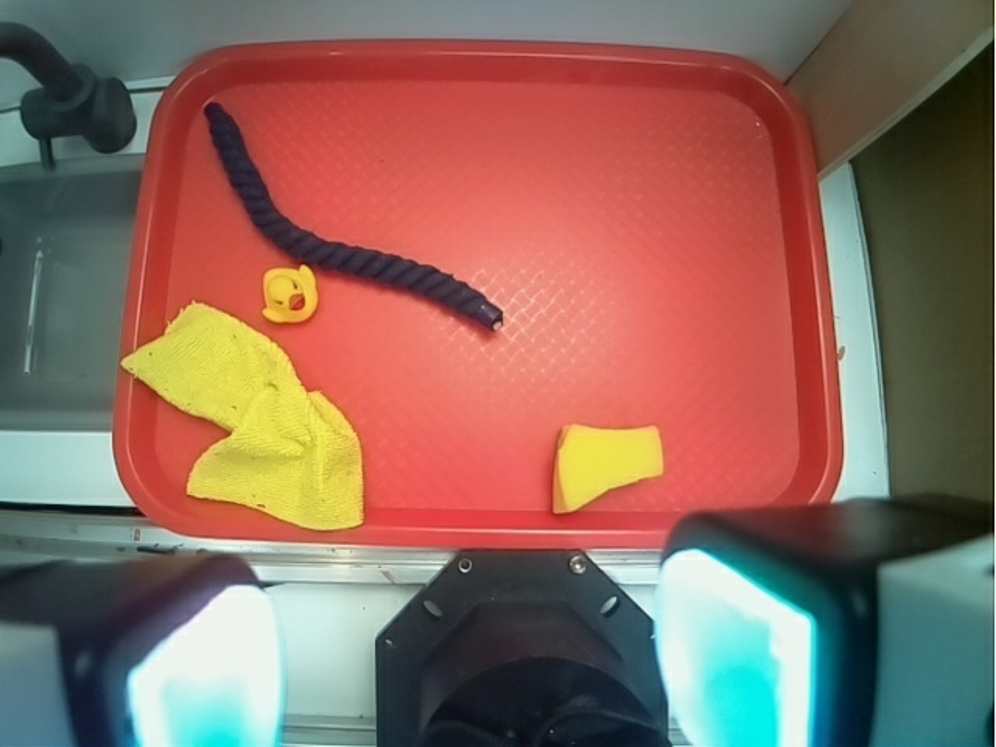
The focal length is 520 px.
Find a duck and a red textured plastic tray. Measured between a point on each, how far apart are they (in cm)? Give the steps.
Duck: pixel (288, 294), depth ≈ 28.1 cm
Red textured plastic tray: pixel (621, 187), depth ≈ 30.7 cm
Offset across the image ≈ 20.4 cm
Depth offset = 30.7 - 28.1 = 2.6 cm
Total distance = √(offset across the image² + depth offset²) = √(20.4² + 2.6²) = 20.6 cm
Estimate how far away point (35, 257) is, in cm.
31.3
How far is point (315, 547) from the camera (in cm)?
28.3
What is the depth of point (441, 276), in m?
0.28
